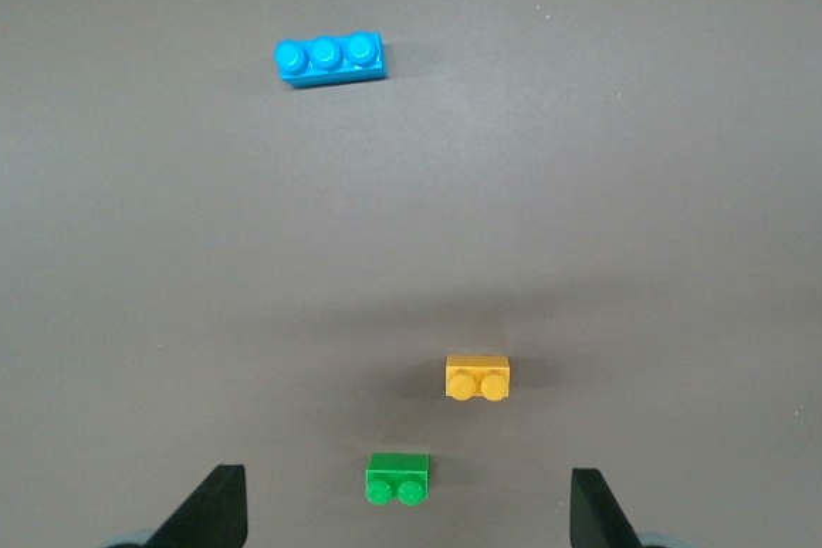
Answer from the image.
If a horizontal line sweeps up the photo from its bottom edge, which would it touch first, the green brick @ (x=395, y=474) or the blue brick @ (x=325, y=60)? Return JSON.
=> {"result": "the green brick"}
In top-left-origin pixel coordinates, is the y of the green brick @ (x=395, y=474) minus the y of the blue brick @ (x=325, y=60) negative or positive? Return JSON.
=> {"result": "positive"}
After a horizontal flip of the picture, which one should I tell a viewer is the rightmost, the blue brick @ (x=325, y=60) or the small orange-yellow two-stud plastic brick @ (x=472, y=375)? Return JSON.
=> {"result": "the blue brick"}
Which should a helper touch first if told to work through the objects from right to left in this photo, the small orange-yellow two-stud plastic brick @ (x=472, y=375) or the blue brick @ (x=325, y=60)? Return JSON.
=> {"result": "the small orange-yellow two-stud plastic brick"}
